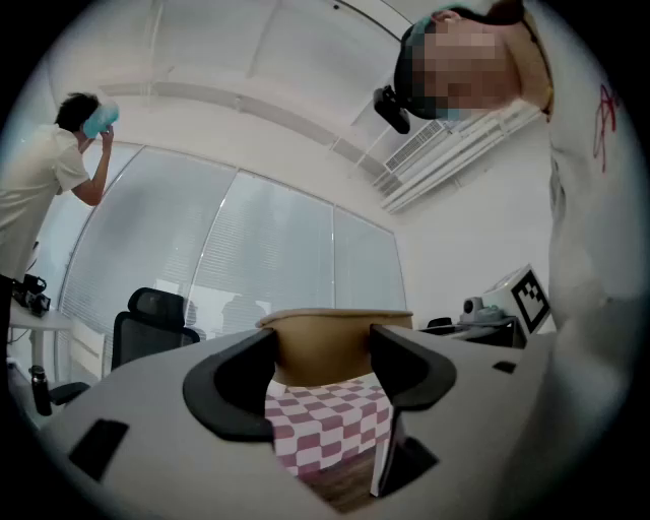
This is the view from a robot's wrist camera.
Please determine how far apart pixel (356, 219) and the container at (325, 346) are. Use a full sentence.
Pixel (356, 219) and the container at (325, 346) sit about 174.1cm from each other.
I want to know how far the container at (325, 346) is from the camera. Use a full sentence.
The estimated depth of the container at (325, 346) from the camera is 8.0cm.
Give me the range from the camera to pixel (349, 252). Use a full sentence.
Pixel (349, 252) lies at roughly 148.3cm from the camera.
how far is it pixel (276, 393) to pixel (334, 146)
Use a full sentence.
The estimated distance from pixel (334, 146) to pixel (276, 393) is 256.5cm.
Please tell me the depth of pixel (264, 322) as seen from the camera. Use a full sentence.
Pixel (264, 322) lies at roughly 9.4cm from the camera.
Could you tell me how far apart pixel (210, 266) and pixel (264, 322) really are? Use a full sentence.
Pixel (210, 266) and pixel (264, 322) sit about 102.6cm from each other.
